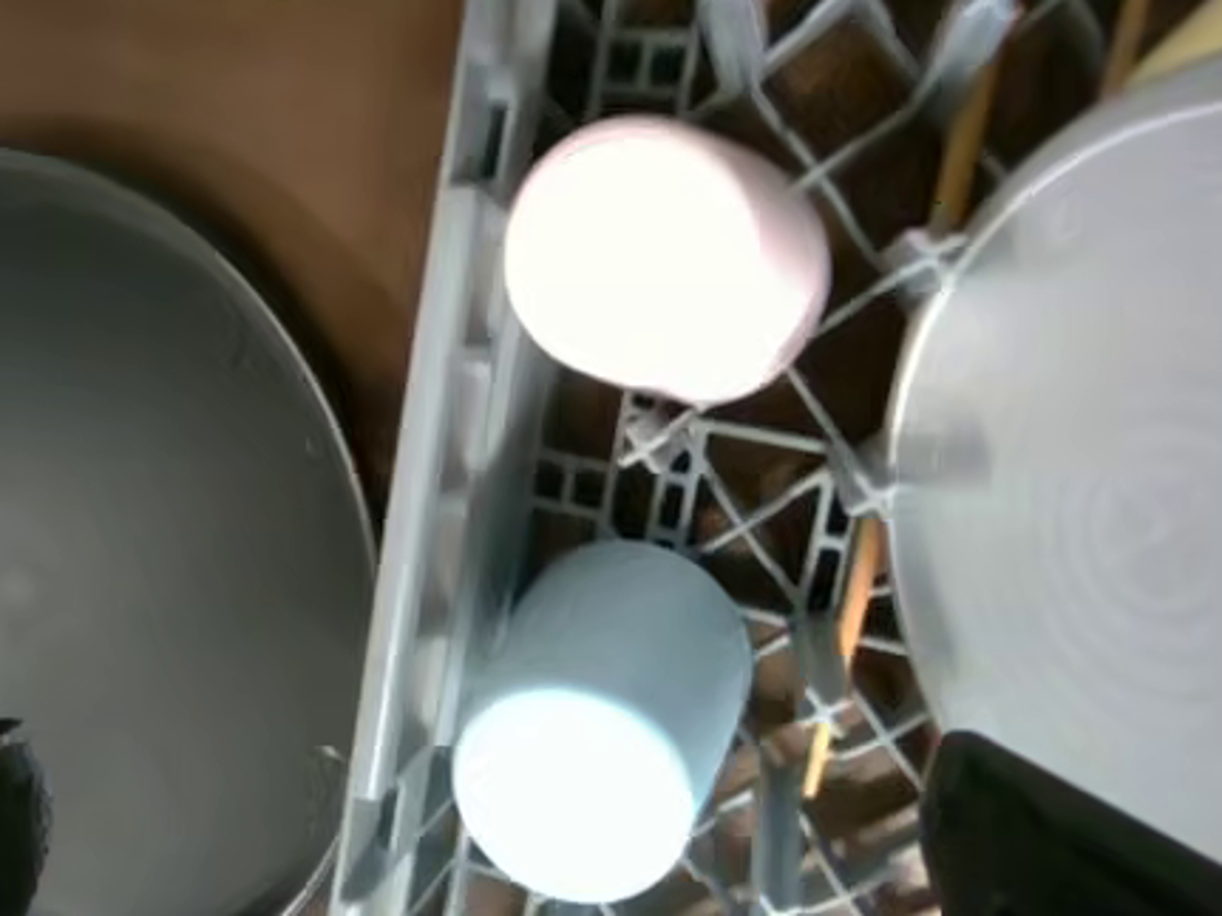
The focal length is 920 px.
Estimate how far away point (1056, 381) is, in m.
0.195
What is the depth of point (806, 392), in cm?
27.3
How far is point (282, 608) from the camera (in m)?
0.357
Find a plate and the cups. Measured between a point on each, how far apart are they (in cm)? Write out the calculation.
Plate: at (1166, 497), depth ≈ 17.3 cm
Cups: at (503, 852), depth ≈ 21.4 cm
Offset across the image ≈ 15.1 cm
Depth offset = 21.4 - 17.3 = 4.1 cm
Distance = √(offset across the image² + depth offset²) = √(15.1² + 4.1²) = 15.6 cm
